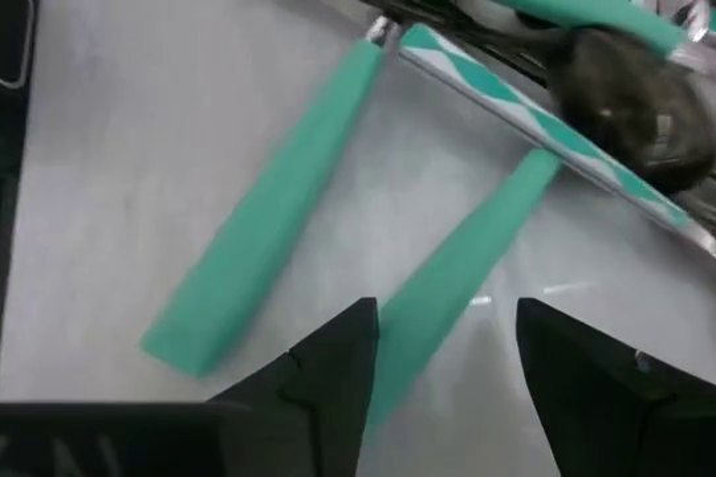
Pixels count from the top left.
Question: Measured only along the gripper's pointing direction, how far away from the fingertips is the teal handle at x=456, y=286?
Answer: 0.3 in

